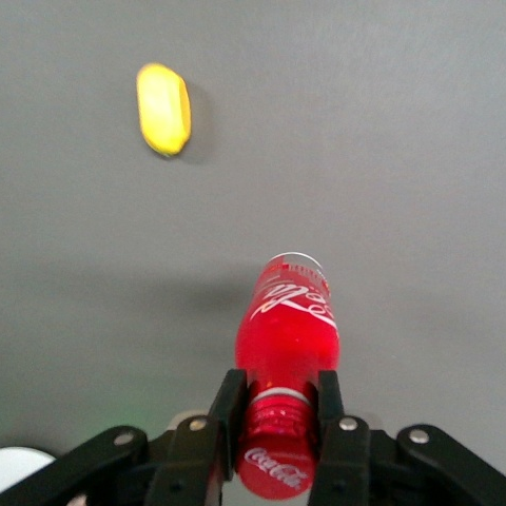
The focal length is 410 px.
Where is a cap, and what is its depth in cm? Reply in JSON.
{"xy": [277, 445], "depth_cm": 11.5}
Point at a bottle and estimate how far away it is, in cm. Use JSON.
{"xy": [287, 339], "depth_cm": 15.7}
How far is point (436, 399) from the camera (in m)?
0.52
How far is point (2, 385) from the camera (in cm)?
49.1
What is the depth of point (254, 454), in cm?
11.6
